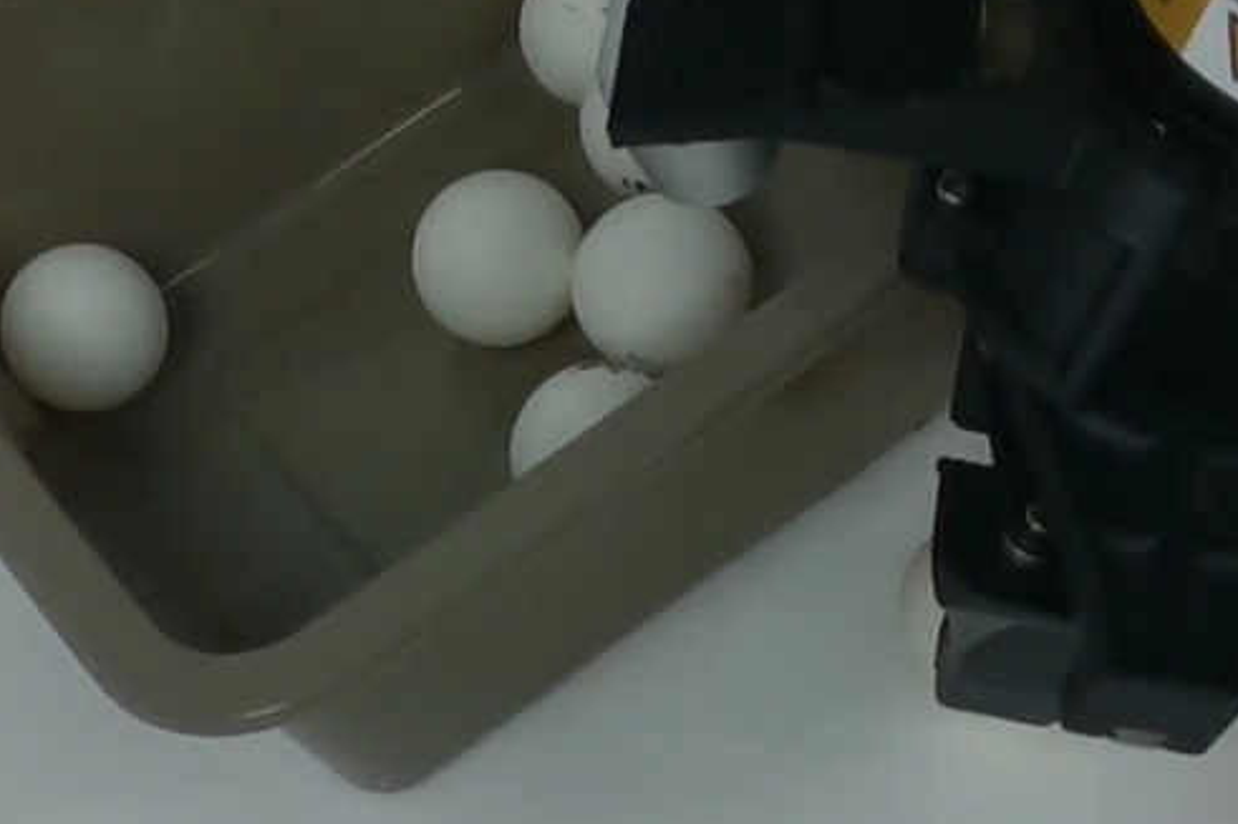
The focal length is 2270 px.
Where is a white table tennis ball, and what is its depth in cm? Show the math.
Position in the image: (495, 243)
Endpoints: (481, 343), (508, 169)
Size in pixels = sqrt((508 - 481)^2 + (343 - 169)^2) = 176 px
Physical size: about 4.0 cm
Distance from the camera = focal length * physical size / size in pixels = 2270 * 4.0 / 176 = 51.6 cm
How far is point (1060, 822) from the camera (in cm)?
42.7
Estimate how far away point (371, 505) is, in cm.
51.7
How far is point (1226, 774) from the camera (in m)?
0.425
